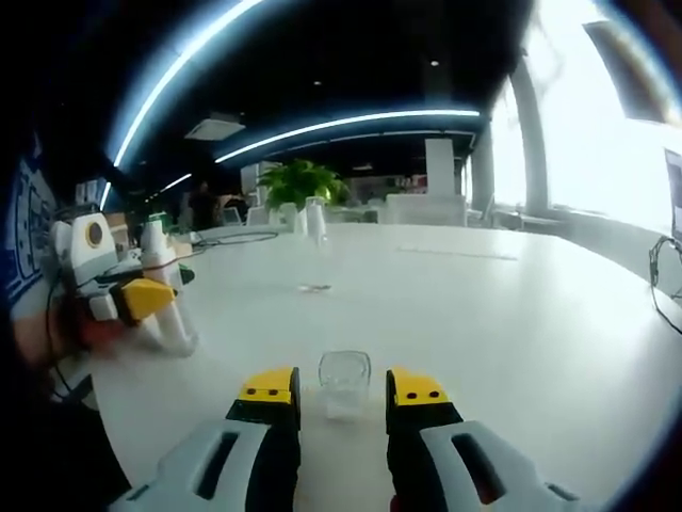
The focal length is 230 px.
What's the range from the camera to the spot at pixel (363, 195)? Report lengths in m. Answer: roughly 5.172 metres
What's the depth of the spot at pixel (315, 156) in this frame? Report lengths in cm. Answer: roughly 476.7 centimetres
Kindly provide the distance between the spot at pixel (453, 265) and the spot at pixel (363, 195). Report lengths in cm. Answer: roughly 504.7 centimetres
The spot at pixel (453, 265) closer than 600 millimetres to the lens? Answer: yes
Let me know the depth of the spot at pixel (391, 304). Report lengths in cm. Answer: roughly 24.8 centimetres
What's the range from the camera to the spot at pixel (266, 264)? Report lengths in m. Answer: roughly 0.440 metres
